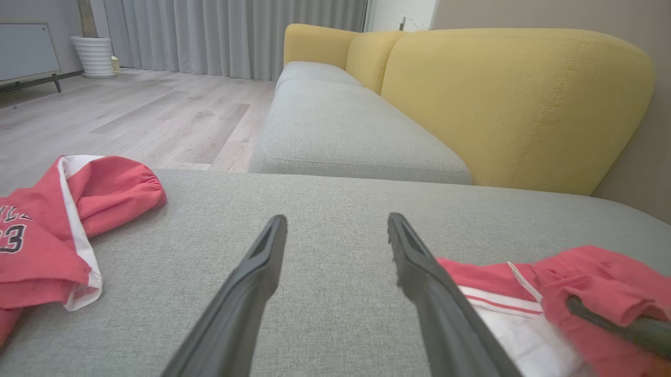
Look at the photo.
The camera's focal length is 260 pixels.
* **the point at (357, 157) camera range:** 59.7 centimeters
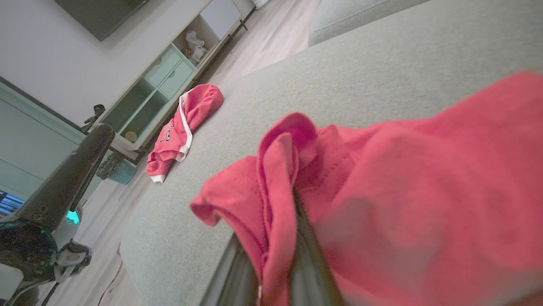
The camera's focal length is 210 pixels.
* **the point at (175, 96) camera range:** 204.6 centimeters
